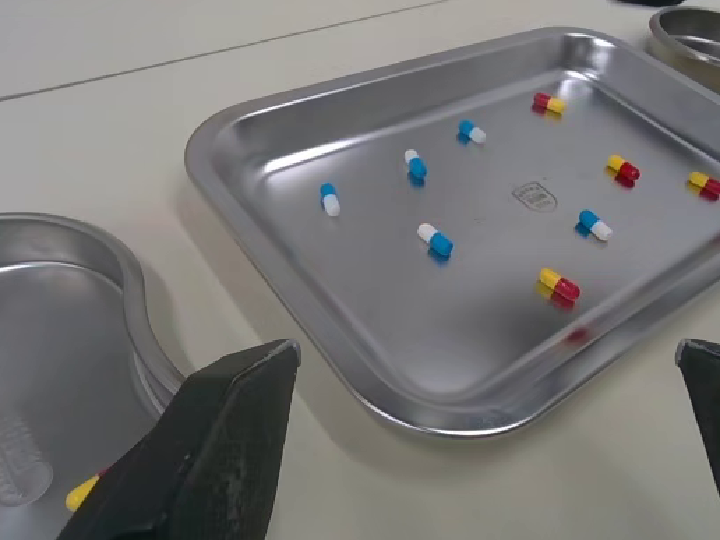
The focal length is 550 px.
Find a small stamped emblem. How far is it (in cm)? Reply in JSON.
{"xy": [532, 194], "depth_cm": 29.6}
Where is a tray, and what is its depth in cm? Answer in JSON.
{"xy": [451, 348], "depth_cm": 22.3}
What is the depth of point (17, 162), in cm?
25.5
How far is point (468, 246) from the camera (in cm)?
26.3
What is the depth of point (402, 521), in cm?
17.6
